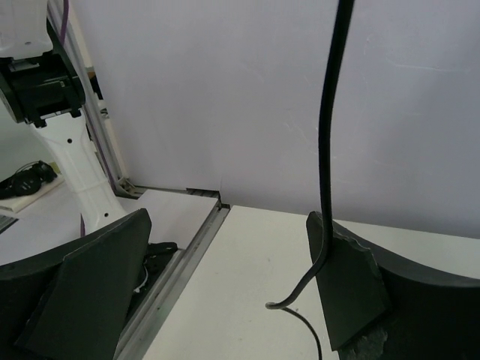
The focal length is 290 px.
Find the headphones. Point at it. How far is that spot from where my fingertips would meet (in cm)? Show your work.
Where the fingertips would meet: at (227, 217), depth ≈ 14.9 cm
Headphones: at (27, 180), depth ≈ 81.8 cm
Forward = object depth - fingertip depth = 81.8 - 14.9 = 66.9 cm
Right of the fingertips ≈ -59.3 cm
Down from the fingertips ≈ -2.8 cm
Total distance = sqrt(forward^2 + right^2 + down^2) = sqrt(66.9^2 + (-59.3)^2 + (-2.8)^2) = 89.4 cm
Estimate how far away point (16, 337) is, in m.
0.07
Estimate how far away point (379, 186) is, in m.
0.63
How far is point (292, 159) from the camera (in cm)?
66.5
